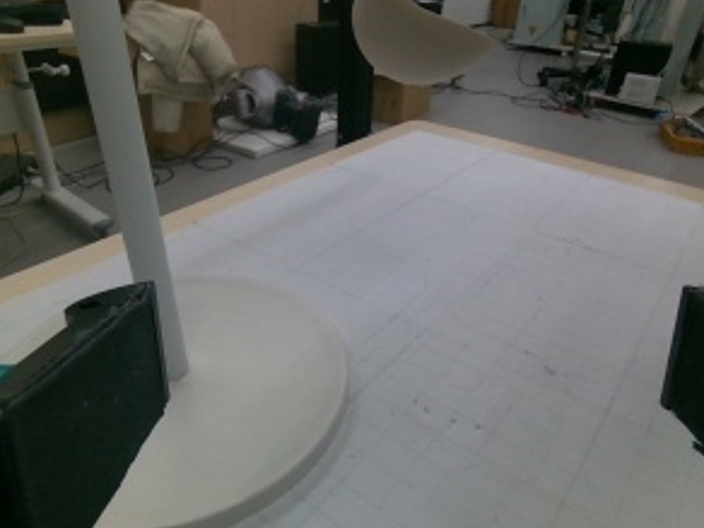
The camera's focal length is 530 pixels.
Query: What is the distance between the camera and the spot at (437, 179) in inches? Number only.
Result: 24.4
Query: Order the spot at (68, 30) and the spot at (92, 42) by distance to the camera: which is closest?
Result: spot at (92, 42)
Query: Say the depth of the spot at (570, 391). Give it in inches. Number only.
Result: 12.8
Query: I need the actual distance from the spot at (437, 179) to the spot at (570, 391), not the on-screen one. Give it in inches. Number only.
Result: 13.6
